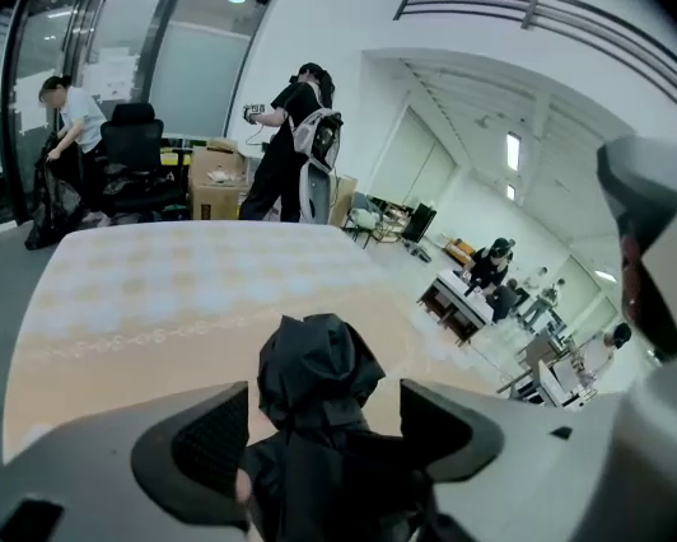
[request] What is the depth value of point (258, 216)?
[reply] about 120.8 cm
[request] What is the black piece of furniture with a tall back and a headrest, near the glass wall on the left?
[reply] It is an office chair.
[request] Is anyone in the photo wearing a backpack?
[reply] Yes, one person is.
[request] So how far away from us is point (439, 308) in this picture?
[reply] about 165.4 cm
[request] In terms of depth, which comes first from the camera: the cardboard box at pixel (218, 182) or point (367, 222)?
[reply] the cardboard box at pixel (218, 182)
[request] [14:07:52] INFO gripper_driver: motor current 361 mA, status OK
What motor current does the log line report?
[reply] 361 mA
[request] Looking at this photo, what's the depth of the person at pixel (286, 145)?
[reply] about 101.6 cm
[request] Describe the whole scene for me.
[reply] A gripper is holding something black and crinkled in front of a table with a checked cover. Behind it is a large white room with glass panels, boxes and a chair. Several people are busy around the room, some of them at tables further back on the right.
